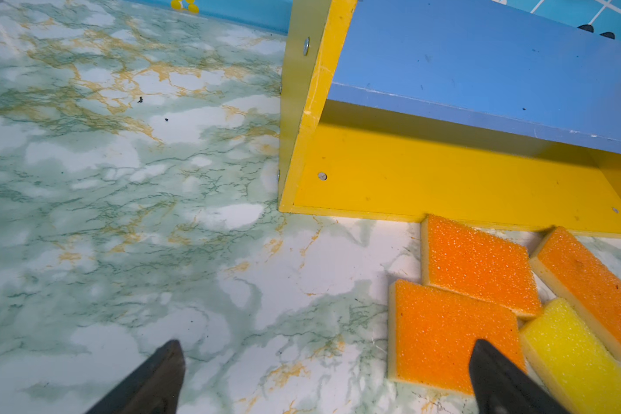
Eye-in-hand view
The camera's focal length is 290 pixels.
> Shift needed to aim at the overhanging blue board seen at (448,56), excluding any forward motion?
Needs 10.1 cm right and 7.1 cm up to point at the overhanging blue board seen at (448,56).
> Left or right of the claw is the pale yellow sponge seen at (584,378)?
Easy: right.
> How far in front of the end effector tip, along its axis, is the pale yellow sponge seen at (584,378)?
About 9.4 cm, forward only.
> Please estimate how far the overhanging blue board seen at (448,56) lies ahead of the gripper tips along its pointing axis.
19.1 cm.
